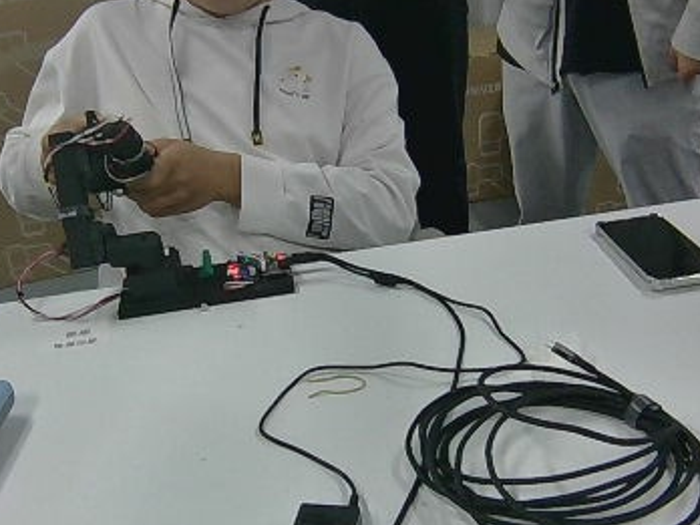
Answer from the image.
I want the one farther from the camera, the point at (664, 27) or the point at (167, 387).
Answer: the point at (664, 27)
